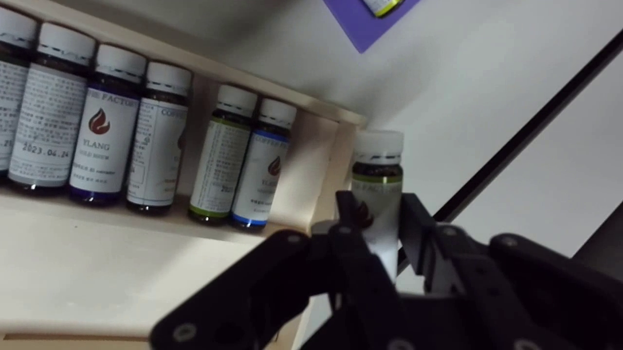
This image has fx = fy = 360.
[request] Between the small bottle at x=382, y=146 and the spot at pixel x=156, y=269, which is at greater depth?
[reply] the spot at pixel x=156, y=269
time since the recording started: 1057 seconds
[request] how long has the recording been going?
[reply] 1057 seconds
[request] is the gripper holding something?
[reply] yes, it is
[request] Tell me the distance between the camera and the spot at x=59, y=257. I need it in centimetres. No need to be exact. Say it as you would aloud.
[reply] twenty centimetres
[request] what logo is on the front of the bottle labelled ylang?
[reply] a red flame-like shape
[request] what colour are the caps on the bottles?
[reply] the caps are white.
